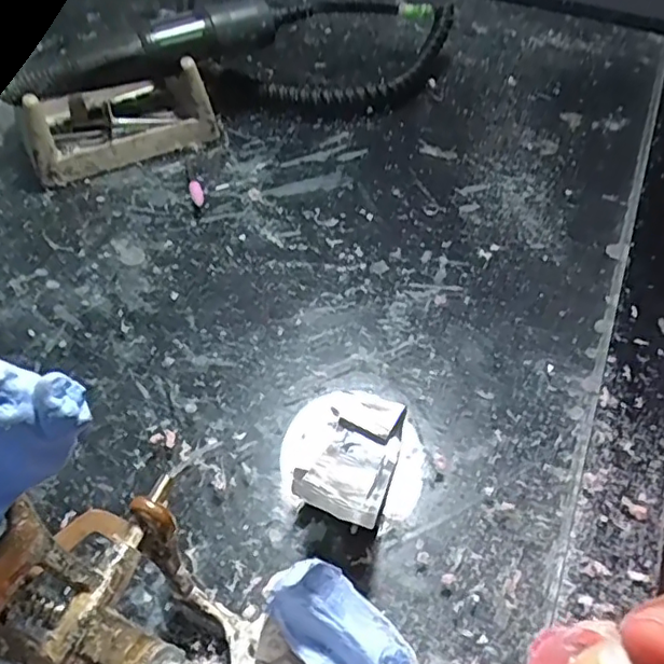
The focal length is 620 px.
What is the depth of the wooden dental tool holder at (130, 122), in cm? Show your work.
Opposite edges: (24, 147), (208, 95)
Physical span ≈ 10.5 cm
Span in the image = √((208 − 24)² + (147 − 95)²) = 191 px
Depth = focal length × physical span / span in the image = 620 × 10.5 / 191 = 34.1 cm
